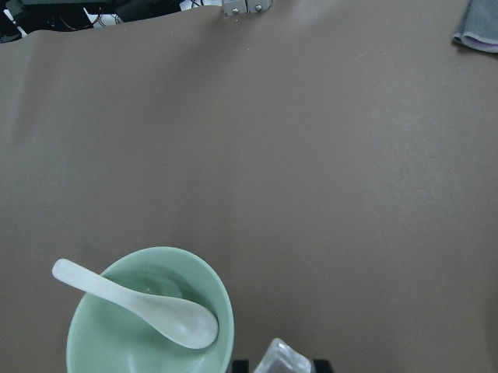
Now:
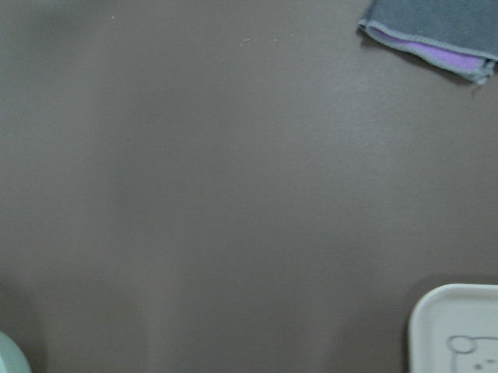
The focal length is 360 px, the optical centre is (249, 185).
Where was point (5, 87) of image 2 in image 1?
[166, 102]
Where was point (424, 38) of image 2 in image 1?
out of view
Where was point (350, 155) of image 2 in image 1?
[467, 129]
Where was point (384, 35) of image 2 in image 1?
[478, 42]
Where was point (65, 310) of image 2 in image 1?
[235, 262]
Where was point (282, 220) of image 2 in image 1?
[417, 181]
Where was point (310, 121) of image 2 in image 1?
[427, 107]
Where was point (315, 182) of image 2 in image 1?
[441, 150]
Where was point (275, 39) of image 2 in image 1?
[384, 53]
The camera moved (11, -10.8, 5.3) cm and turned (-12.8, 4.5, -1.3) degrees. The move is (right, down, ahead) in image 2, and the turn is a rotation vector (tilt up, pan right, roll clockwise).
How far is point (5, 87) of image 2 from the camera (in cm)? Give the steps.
Match in image 1: (166, 102)
Lens distortion: small
With the camera's turn undone = (166, 102) rotated by (12.8, -4.5, 1.3) degrees = (130, 5)
Disparity in x = 130 - 5 = 125 px
Pixels from centre = 130 - 249 = -119 px
Depth = (focal length * move right - pixels from centre * move ahead) / disparity = (360 * 11 - (-119) * 5.3) / 125 = (3960 - (-630.7)) / 125 = 4590.7 / 125 = 36.7 cm
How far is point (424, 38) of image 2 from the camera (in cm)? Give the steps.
Match in image 1: out of view, so can't triangulate
Depth: about 32.1 cm
